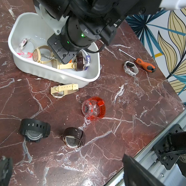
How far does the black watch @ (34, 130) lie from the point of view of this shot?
0.187 m.

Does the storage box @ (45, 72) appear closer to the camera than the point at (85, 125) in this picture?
Yes.

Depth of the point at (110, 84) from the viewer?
0.448 m.

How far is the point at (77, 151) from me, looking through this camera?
0.280 m.

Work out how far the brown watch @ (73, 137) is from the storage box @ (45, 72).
0.163 m.

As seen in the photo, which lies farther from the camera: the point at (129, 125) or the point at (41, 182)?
The point at (129, 125).

